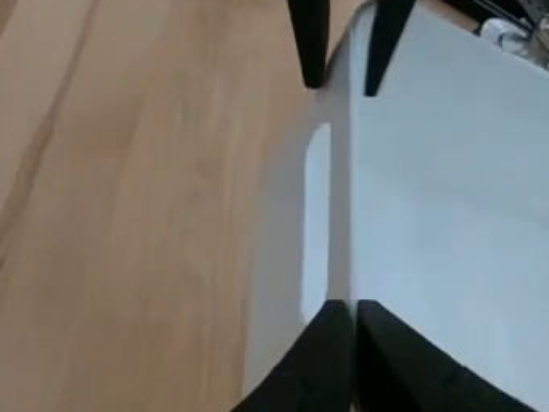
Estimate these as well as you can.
Operator: Estimate the real-world distance between pixel (446, 232) and pixel (395, 142). Round it.
Robot: 5 cm
Operator: Work out which of pixel (76, 333) and pixel (527, 140) is closer to the camera.
Robot: pixel (527, 140)
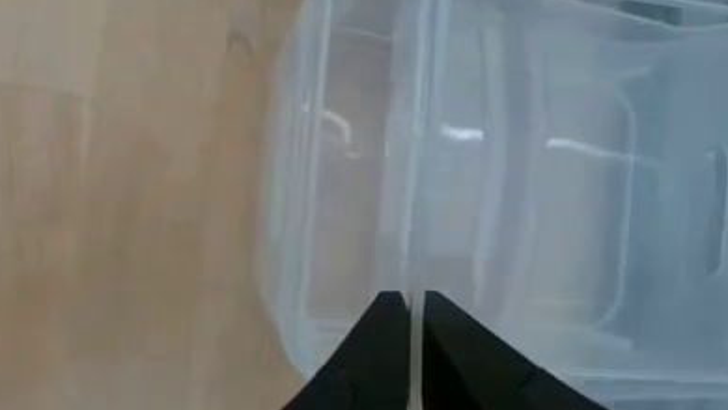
Operator: Estimate the real-world distance between pixel (592, 54) and pixel (64, 38). Round it.
Robot: 22 cm
Operator: Work out which of pixel (64, 38) and pixel (708, 397) is closer to the camera.
Robot: pixel (64, 38)
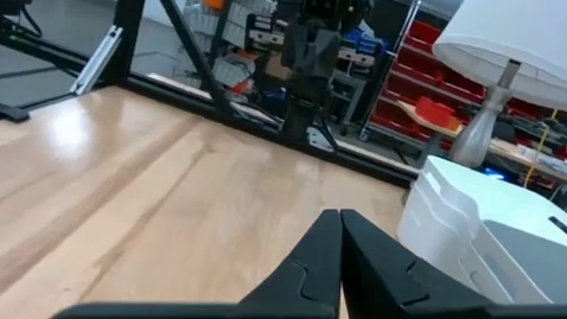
Operator: Estimate the real-world distance between pixel (447, 223) and pixel (188, 247). Round it.
Robot: 28 cm
Operator: Work out which of pixel (273, 48) and pixel (447, 223) is closer to the camera.
Robot: pixel (447, 223)
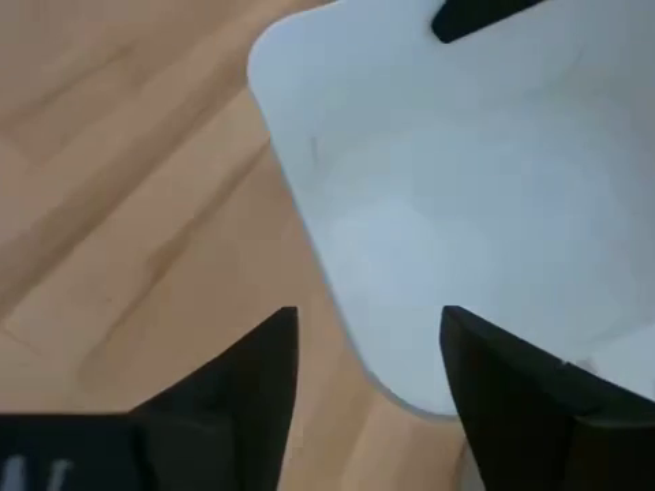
Operator: Estimate the real-world distance between pixel (22, 198) and pixel (470, 83). Round it.
Robot: 24 cm
Operator: Work out which of pixel (470, 83) and pixel (128, 235) is closer to the camera.
Robot: pixel (470, 83)
